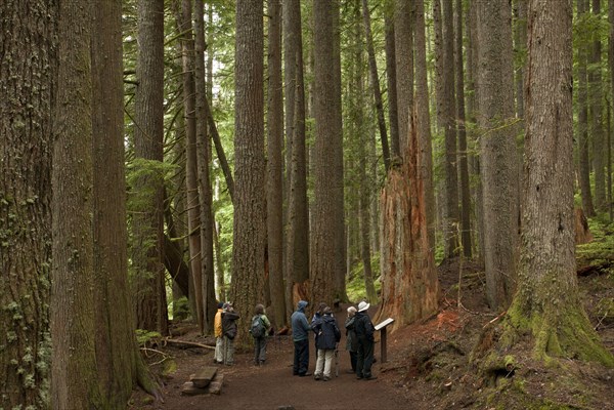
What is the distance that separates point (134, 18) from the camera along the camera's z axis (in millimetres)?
17922

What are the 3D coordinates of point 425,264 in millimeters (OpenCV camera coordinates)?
(2902, 1470, 14320)

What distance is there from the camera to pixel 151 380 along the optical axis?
10.5m

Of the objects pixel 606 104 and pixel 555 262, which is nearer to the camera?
pixel 555 262

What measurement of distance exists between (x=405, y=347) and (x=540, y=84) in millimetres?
6848

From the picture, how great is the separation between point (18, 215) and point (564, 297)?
6733 mm

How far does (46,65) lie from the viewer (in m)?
5.41

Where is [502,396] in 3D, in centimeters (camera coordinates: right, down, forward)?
(244, 237, 725)

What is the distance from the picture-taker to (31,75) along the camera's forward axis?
5297mm

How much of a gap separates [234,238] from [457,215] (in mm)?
11062

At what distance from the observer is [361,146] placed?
1030 inches

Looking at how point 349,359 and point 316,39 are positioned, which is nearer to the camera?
point 349,359

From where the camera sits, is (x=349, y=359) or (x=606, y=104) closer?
(x=349, y=359)

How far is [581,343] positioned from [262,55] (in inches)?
410

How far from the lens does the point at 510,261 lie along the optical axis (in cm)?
1291

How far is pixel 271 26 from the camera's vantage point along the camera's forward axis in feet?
59.4

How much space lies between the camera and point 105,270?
944 cm

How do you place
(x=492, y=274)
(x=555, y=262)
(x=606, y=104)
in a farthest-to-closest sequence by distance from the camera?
(x=606, y=104)
(x=492, y=274)
(x=555, y=262)

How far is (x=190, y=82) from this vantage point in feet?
59.3

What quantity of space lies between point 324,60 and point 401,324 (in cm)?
831

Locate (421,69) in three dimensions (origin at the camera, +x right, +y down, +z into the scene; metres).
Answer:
(3.77, -4.48, 19.28)

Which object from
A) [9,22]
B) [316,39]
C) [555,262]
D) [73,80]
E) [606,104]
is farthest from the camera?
[606,104]

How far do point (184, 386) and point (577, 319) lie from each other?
691 cm
